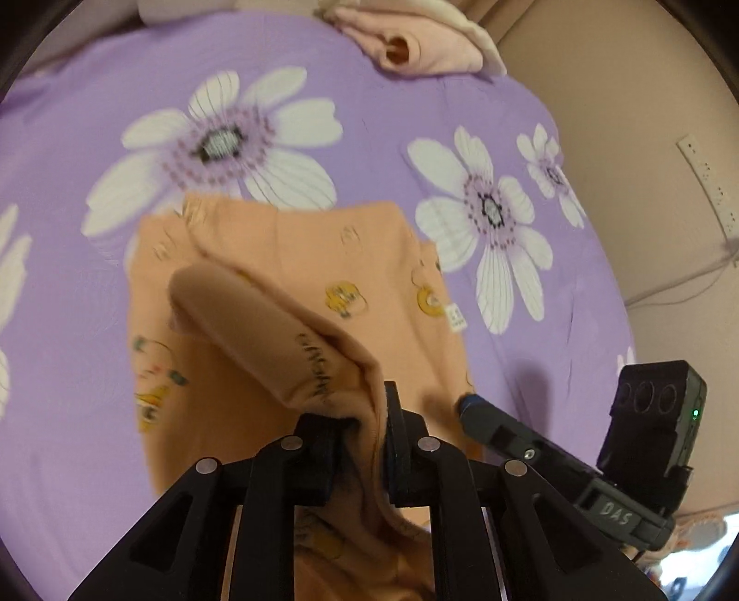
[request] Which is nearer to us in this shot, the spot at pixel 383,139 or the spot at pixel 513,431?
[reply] The spot at pixel 513,431.
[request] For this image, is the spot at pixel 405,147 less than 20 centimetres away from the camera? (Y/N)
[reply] N.
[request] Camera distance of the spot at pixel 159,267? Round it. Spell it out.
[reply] Thirteen centimetres.
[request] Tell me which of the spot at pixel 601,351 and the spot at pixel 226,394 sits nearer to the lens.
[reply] The spot at pixel 226,394.
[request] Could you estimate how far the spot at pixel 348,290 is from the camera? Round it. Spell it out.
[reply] Eighteen centimetres.
